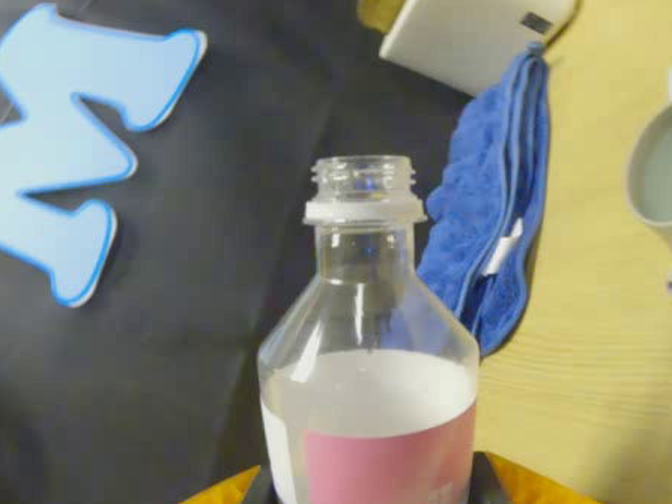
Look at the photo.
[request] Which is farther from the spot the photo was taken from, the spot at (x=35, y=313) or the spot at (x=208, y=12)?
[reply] spot at (x=208, y=12)
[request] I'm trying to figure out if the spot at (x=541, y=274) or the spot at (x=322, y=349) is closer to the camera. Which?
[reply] spot at (x=322, y=349)
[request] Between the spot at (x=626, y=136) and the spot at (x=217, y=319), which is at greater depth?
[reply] spot at (x=217, y=319)
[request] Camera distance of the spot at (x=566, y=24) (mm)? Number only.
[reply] 452
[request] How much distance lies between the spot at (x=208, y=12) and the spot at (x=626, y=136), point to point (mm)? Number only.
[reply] 551
